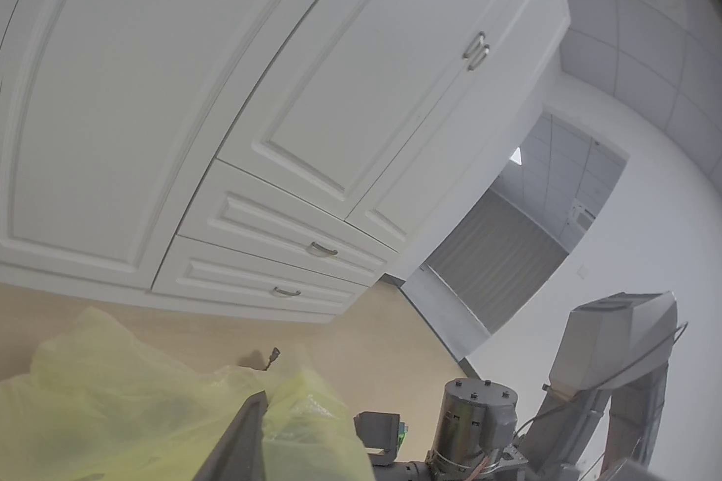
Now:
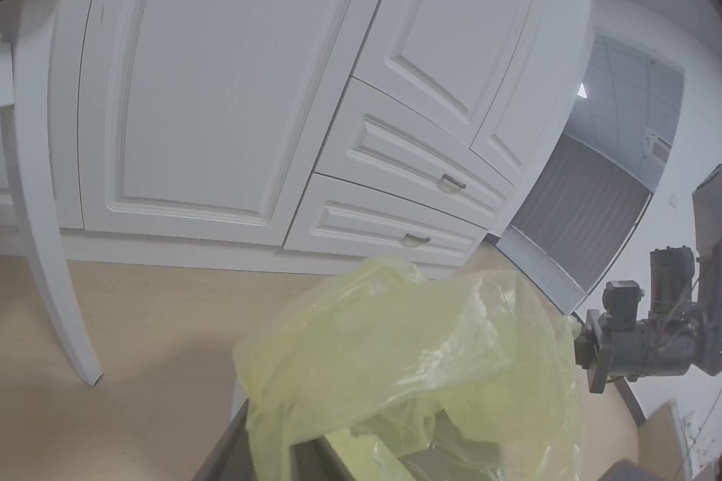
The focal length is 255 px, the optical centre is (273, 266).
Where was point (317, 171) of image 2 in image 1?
[180, 234]
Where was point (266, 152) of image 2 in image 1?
[132, 215]
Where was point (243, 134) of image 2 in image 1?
[112, 200]
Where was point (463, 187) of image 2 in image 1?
[335, 253]
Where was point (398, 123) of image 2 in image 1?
[262, 199]
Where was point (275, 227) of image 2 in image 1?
[142, 274]
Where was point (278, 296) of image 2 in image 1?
[143, 332]
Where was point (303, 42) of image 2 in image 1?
[169, 126]
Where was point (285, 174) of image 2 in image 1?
[150, 233]
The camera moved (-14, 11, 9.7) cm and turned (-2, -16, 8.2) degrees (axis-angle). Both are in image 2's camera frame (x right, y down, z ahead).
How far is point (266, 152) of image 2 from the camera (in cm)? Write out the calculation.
In image 1: (132, 215)
Lens distortion: too large to triangulate
Depth by eye ≈ 41.4 cm
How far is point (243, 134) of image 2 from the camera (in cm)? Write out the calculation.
In image 1: (112, 200)
Lens distortion: too large to triangulate
Depth by eye ≈ 38.3 cm
